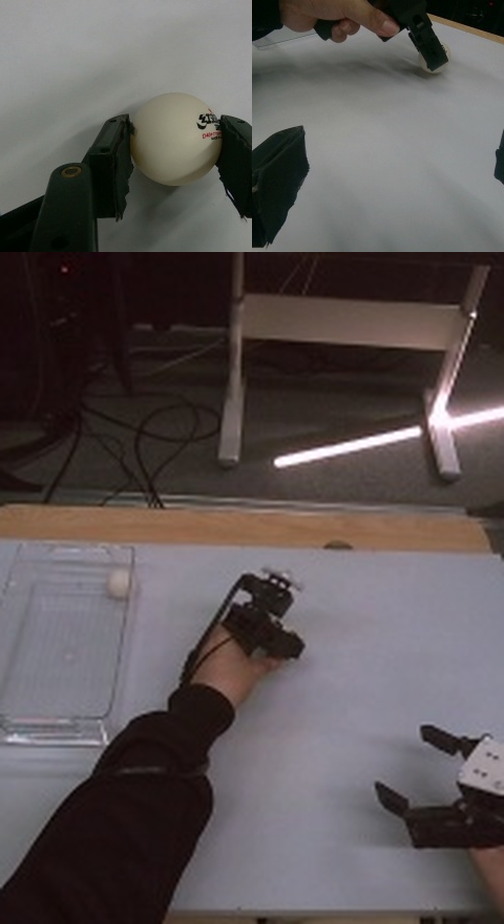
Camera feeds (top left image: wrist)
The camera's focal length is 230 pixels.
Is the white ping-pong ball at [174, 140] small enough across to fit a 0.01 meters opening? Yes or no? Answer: no
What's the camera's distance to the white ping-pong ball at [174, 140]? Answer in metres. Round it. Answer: roughly 0.07 meters
